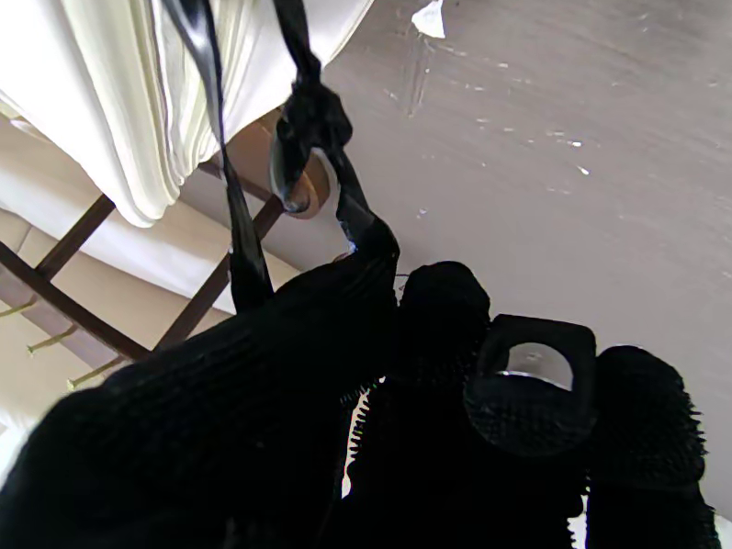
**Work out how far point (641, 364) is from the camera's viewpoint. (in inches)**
3.8

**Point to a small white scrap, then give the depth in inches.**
(430, 16), 6.9 inches

